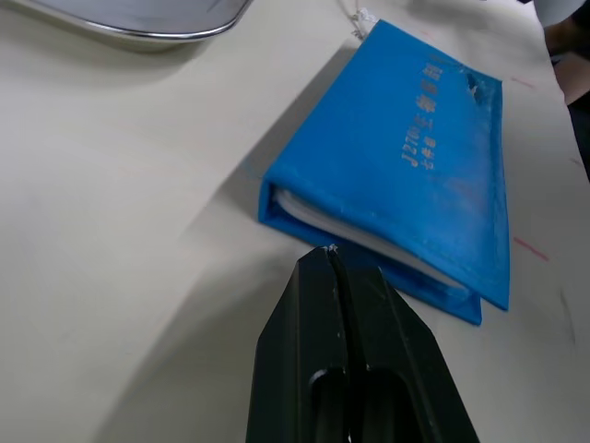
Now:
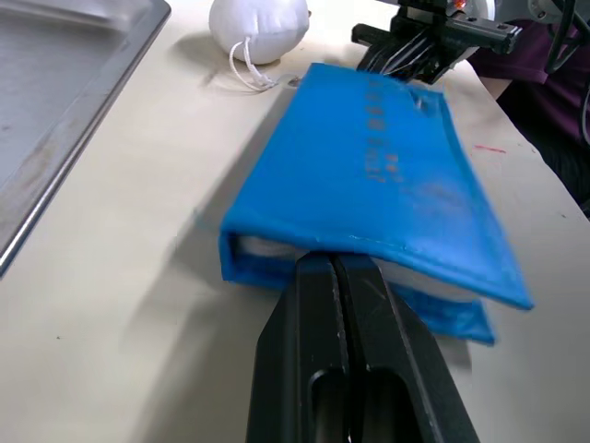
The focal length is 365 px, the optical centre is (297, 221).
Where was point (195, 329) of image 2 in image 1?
[303, 99]
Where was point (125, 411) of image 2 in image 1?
[267, 115]
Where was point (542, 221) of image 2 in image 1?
[540, 132]
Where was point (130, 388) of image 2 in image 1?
[269, 109]
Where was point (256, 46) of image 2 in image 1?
out of view
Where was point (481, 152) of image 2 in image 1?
[515, 86]
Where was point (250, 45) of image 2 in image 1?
out of view
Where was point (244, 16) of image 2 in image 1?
out of view
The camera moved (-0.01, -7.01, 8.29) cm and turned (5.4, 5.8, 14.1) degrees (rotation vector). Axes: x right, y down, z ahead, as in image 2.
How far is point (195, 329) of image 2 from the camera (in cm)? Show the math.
In image 1: (303, 99)
Lens distortion: small
Without the rotation = (303, 99) rotated by (-5.4, -5.8, -14.1) degrees = (241, 142)
Parallax in y = 142 - 329 = -187 px
Pixels from centre = 142 - 221 = -79 px
Depth = (focal length * move down - pixels from centre * move ahead) / parallax = (365 * (-7.01) - (-79) * 8.29) / (-187) = (-2558.65 - (-654.91)) / (-187) = -1903.74 / (-187) = 10.2 cm
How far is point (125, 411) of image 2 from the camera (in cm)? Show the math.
In image 1: (267, 115)
Lens distortion: small
Without the rotation = (267, 115) rotated by (-5.4, -5.8, -14.1) degrees = (210, 165)
Parallax in y = 165 - 411 = -246 px
Pixels from centre = 165 - 221 = -56 px
Depth = (focal length * move down - pixels from centre * move ahead) / parallax = (365 * (-7.01) - (-56) * 8.29) / (-246) = (-2558.65 - (-464.24)) / (-246) = -2094.41 / (-246) = 8.5 cm
